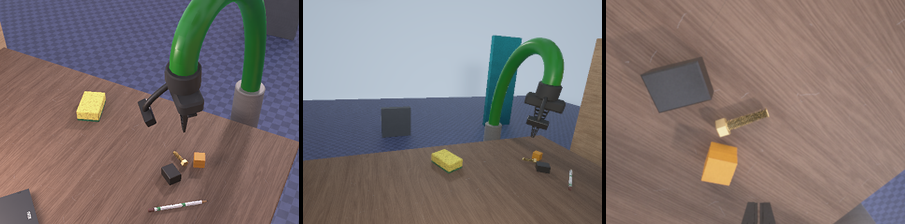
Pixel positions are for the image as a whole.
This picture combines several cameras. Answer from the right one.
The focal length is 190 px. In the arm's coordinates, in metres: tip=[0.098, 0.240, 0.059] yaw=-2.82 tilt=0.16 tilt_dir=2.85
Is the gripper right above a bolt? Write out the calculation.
Bolt: pixel (737, 122)
Going straight down, the gripper lands at: (746, 123)
Offset right in the picture ≈ -0.009 m
Offset up in the picture ≈ 0.007 m
Picture right, in the arm's axes = (cos(yaw), sin(yaw)) = (cos(-2.82), sin(-2.82)) = (-0.949, -0.316)
Picture up, in the arm's axes = (-sin(yaw), cos(yaw)) = (0.316, -0.949)
Move = offset right × picture right + offset up × picture up = -0.009 × (-0.949, -0.316) + 0.007 × (0.316, -0.949) = (0.011, -0.004) m
Goal = tip + move = (0.098, 0.240) + (0.011, -0.004) = (0.109, 0.236) m
Length of the move = √(0.011² + (-0.004)²) = 0.012 m
Lined up (within 0.02 m)? 0.012 < 0.02, so yes
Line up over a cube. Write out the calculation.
Cube: pixel (720, 164)
Going straight down, the gripper lands at: (746, 123)
Offset right in the picture ≈ -0.027 m
Offset up in the picture ≈ -0.027 m
Picture right, in the arm's axes = (cos(yaw), sin(yaw)) = (cos(-2.82), sin(-2.82)) = (-0.949, -0.316)
Picture up, in the arm's axes = (-sin(yaw), cos(yaw)) = (0.316, -0.949)
Move = offset right × picture right + offset up × picture up = -0.027 × (-0.949, -0.316) + (-0.027) × (0.316, -0.949) = (0.017, 0.034) m
Goal = tip + move = (0.098, 0.240) + (0.017, 0.034) = (0.115, 0.274) m
Length of the move = √(0.017² + 0.034²) = 0.038 m
Already lined up (within 0.02 m)? 0.038 ≥ 0.02, so no
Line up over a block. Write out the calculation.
Block: pixel (678, 85)
Going straight down, the gripper lands at: (746, 123)
Offset right in the picture ≈ -0.053 m
Offset up in the picture ≈ 0.048 m
Picture right, in the arm's axes = (cos(yaw), sin(yaw)) = (cos(-2.82), sin(-2.82)) = (-0.949, -0.316)
Picture up, in the arm's axes = (-sin(yaw), cos(yaw)) = (0.316, -0.949)
Move = offset right × picture right + offset up × picture up = -0.053 × (-0.949, -0.316) + 0.048 × (0.316, -0.949) = (0.065, -0.029) m
Goal = tip + move = (0.098, 0.240) + (0.065, -0.029) = (0.163, 0.211) m
Length of the move = √(0.065² + (-0.029)²) = 0.071 m
Already lined up (within 0.02 m)? 0.071 ≥ 0.02, so no
